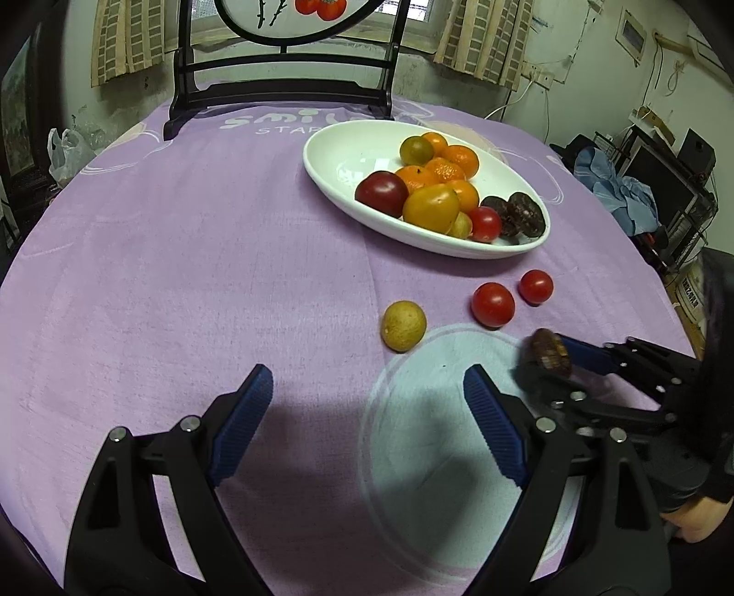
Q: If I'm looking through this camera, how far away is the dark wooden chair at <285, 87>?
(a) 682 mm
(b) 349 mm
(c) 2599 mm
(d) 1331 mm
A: (b)
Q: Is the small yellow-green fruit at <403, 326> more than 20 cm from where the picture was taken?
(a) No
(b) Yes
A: (a)
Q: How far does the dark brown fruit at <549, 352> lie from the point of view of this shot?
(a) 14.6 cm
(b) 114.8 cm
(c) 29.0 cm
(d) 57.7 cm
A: (a)
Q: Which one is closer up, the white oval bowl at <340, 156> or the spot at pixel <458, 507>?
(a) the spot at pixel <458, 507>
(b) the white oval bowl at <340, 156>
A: (a)
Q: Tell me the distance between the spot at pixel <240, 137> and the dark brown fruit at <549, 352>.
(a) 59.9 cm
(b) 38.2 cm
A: (b)
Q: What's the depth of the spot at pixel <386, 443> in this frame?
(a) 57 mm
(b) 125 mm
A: (b)
